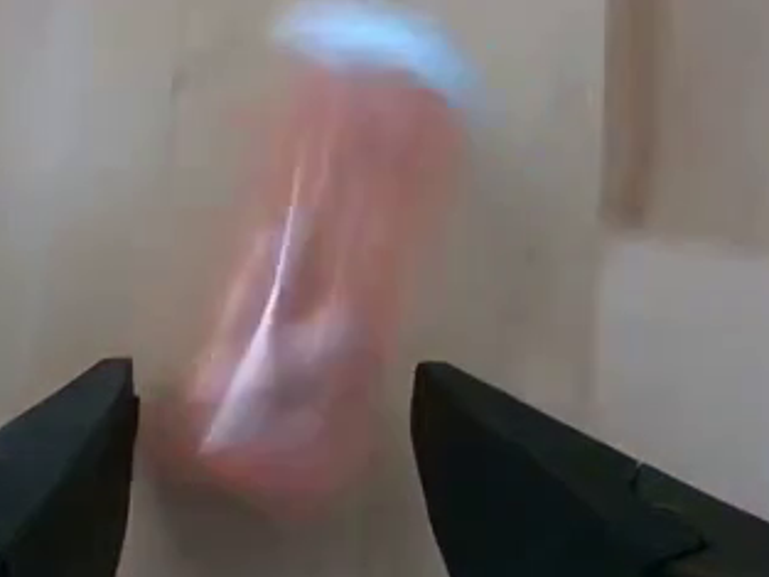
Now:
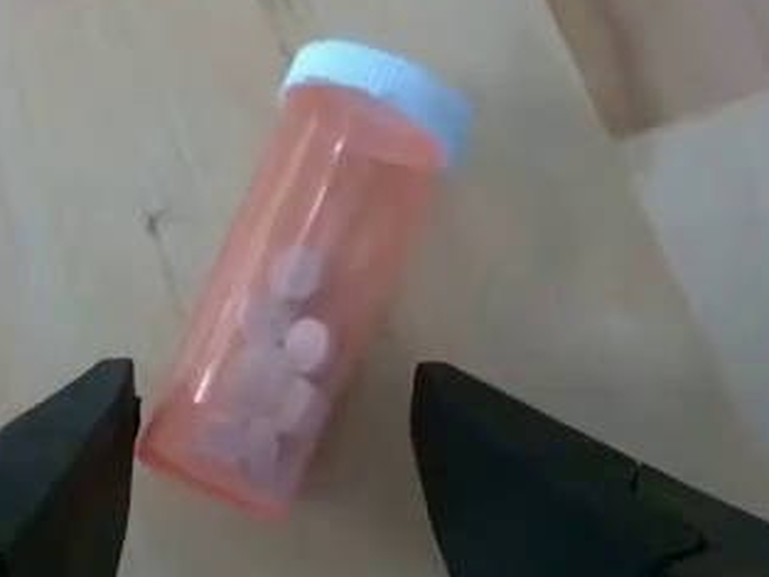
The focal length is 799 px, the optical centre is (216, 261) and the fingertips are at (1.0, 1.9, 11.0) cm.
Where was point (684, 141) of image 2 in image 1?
[650, 256]
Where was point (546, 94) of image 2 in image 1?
[568, 157]
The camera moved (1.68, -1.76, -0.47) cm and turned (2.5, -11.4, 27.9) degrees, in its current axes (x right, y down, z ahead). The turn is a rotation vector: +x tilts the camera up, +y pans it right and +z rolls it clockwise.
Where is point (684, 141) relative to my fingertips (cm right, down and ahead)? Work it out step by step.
In image 1: (650, 256)
Lens distortion: small
Corrected for the turn = (650, 256) rotated by (-2.5, 11.4, -27.9) degrees = (820, 20)
Parallax in x = 820 - 684 = 136 px
Pixels from centre = 820 - 216 = 604 px
Depth = (focal length * move right - pixels from centre * move ahead) / parallax = (799 * 1.68 - 604 * (-0.47)) / 136 = (1342.32 - (-283.88)) / 136 = 1626.2 / 136 = 12.0 cm
Right of the camera = (x - centre x) * depth / focal length = (684 - 216) * 12.0 / 799 = 7.0 cm
Down from the camera = (y - centre y) * depth / focal length = (141 - 261) * 12.0 / 799 = -1.8 cm
From the fingertips = (right, down, depth) - fingertips = (7.0, -1.8, 12.0) - (1.0, 1.9, 11.0) = (6.0, -3.7, 1.0) cm
Between the fingers? no
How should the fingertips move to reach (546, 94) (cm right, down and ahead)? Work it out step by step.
In image 1: (568, 157)
Lens distortion: small
Corrected for the turn = (568, 157) rotated by (-2.5, 11.4, -27.9) degrees = (673, -26)
Parallax in x = 673 - 546 = 127 px
Pixels from centre = 673 - 216 = 457 px
Depth = (focal length * move right - pixels from centre * move ahead) / parallax = (799 * 1.68 - 457 * (-0.47)) / 127 = (1342.32 - (-214.79)) / 127 = 1557.11 / 127 = 12.3 cm
Right of the camera = (x - centre x) * depth / focal length = (546 - 216) * 12.3 / 799 = 5.1 cm
Down from the camera = (y - centre y) * depth / focal length = (94 - 261) * 12.3 / 799 = -2.6 cm
From the fingertips = (right, down, depth) - fingertips = (5.1, -2.6, 12.3) - (1.0, 1.9, 11.0) = (4.1, -4.5, 1.3) cm
Between the fingers? no
